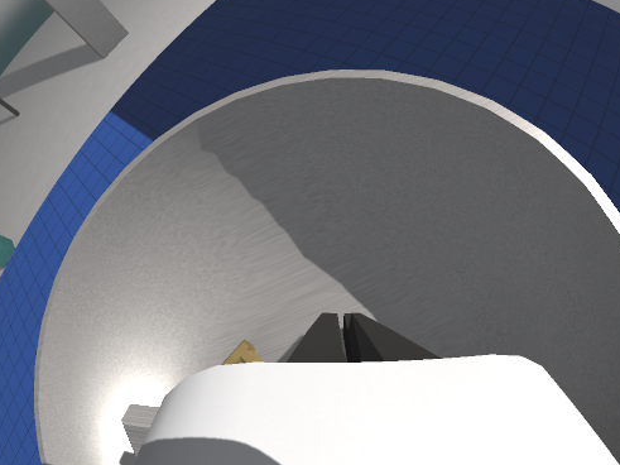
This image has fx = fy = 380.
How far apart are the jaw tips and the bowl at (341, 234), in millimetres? 29 millimetres
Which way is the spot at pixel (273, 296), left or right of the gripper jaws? left
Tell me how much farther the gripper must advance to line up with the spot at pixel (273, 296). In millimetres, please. 16 millimetres
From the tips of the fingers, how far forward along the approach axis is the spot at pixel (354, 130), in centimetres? 1.0 centimetres
